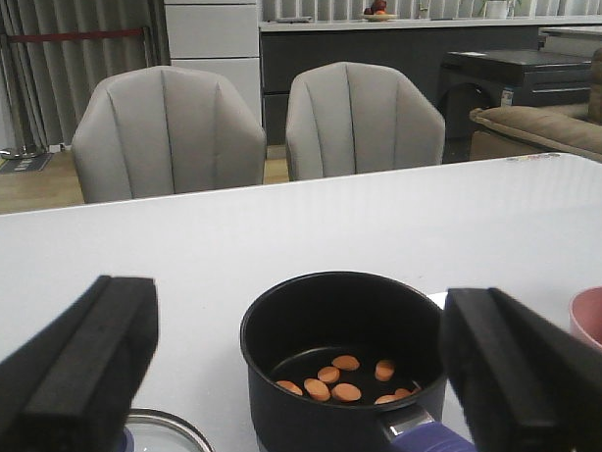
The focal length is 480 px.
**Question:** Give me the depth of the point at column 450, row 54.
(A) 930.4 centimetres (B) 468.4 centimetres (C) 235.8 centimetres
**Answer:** C

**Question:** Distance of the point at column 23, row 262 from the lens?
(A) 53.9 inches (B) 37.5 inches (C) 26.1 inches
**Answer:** C

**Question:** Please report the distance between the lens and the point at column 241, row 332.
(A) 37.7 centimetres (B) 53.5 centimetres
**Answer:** A

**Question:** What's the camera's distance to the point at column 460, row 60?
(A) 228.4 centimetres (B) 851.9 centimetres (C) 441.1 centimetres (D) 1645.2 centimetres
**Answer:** A

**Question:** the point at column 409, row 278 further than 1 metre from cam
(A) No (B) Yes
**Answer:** A

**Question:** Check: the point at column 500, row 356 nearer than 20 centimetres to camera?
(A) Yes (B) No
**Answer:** A

